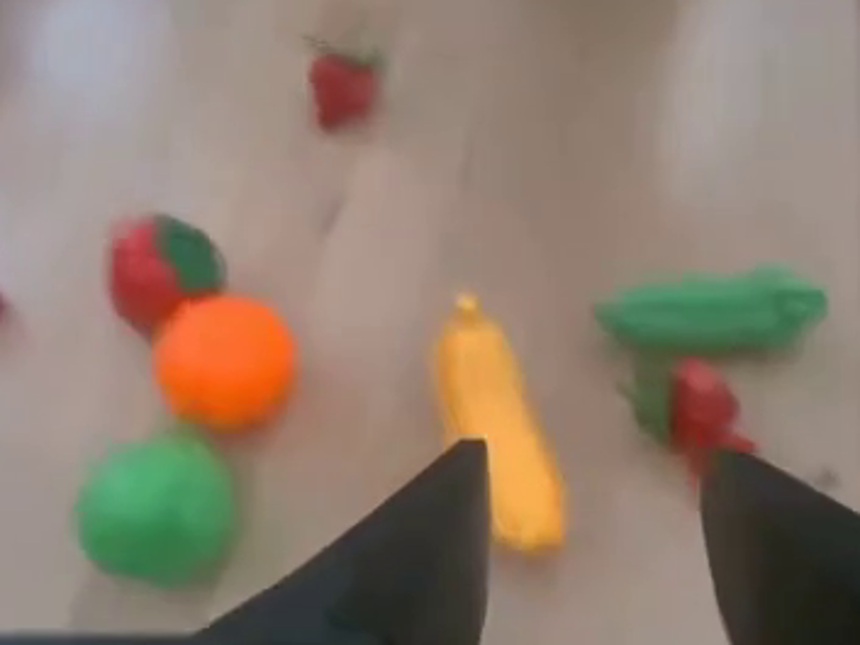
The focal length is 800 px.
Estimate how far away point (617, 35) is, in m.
0.417
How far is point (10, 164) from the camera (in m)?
0.375
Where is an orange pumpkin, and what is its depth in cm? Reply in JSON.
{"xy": [225, 341], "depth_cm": 29.3}
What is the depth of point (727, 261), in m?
0.353
